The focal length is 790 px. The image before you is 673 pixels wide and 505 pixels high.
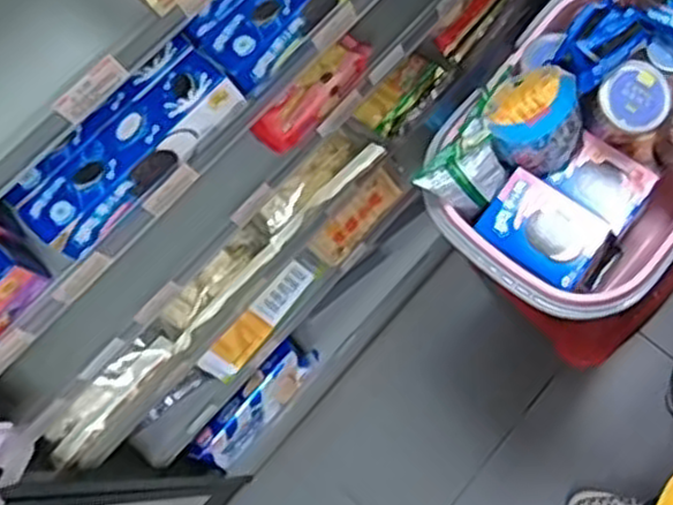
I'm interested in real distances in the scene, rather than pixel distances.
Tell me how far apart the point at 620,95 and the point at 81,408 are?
76.1 cm

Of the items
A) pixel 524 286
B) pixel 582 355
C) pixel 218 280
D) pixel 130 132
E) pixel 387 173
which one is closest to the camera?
pixel 130 132

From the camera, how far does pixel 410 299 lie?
5.234 feet

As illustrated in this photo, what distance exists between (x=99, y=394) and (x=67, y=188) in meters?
0.389

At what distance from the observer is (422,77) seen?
110.0cm

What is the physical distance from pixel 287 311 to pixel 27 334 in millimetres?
514

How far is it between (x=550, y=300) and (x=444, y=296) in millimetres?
722

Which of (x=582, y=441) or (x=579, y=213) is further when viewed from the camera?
(x=582, y=441)

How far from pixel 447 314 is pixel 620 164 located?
0.699 m

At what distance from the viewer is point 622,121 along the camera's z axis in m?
0.884

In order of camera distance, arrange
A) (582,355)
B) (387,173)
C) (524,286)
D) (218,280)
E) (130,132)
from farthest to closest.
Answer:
1. (582,355)
2. (387,173)
3. (218,280)
4. (524,286)
5. (130,132)

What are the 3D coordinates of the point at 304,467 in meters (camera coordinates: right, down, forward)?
(-0.047, 0.414, 1.598)

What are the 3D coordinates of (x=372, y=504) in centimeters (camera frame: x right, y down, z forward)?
(8.3, 49.1, 158.8)

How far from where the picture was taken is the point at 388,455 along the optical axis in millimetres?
1611

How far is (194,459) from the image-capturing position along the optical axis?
1416 mm

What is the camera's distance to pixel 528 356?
155.4 centimetres

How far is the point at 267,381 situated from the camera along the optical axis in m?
1.436

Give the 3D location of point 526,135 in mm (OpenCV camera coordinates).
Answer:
(222, -137, 887)

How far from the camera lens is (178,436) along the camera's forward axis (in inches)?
51.84

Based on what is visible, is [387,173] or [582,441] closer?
[387,173]

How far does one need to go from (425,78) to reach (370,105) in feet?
0.289

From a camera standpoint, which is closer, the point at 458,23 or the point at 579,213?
the point at 579,213

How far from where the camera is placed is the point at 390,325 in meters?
1.610
